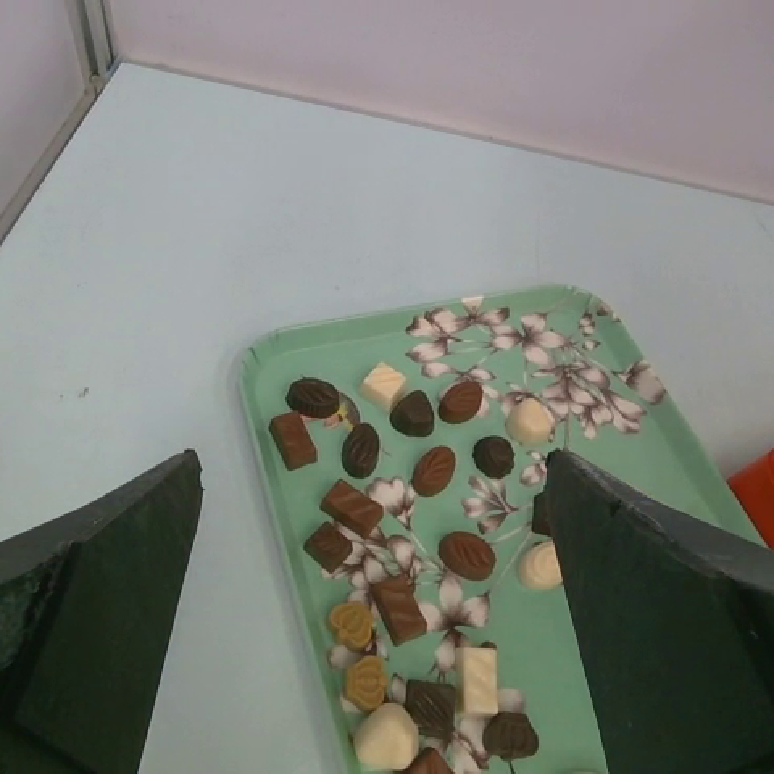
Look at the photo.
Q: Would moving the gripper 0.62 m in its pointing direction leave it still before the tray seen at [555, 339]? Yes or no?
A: No.
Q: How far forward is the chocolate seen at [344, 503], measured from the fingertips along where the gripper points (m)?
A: 0.110 m.
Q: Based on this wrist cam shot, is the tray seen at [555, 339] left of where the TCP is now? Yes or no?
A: No.
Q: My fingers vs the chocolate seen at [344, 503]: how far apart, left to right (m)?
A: Left by 0.019 m.
